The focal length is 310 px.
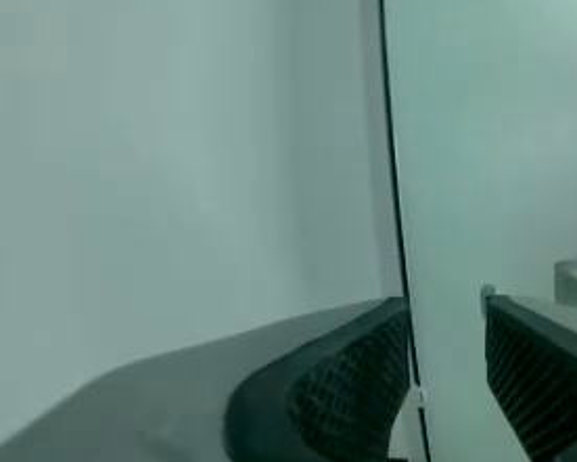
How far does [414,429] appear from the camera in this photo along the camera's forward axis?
3.302ft

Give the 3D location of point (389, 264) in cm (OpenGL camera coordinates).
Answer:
(27.3, -10.2, -87.9)

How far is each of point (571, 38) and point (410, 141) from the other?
0.572 m

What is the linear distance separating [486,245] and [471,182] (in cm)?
18.7

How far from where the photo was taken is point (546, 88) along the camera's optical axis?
0.580m

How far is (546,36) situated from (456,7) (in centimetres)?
28.2

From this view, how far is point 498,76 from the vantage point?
63.8 centimetres

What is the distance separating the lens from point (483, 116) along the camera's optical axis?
2.247 ft

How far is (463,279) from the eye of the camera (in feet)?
2.686

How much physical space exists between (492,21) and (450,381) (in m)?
1.118

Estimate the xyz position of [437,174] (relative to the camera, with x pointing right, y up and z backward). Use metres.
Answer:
(0.393, 0.143, -0.782)

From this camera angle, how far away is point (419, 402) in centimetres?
97.4

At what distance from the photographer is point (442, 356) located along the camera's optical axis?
0.909m

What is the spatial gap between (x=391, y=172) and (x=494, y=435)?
97.0 centimetres

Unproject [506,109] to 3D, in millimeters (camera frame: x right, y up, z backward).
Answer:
(558, 310, -650)

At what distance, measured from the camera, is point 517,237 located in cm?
71.9

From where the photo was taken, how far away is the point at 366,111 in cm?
80.5
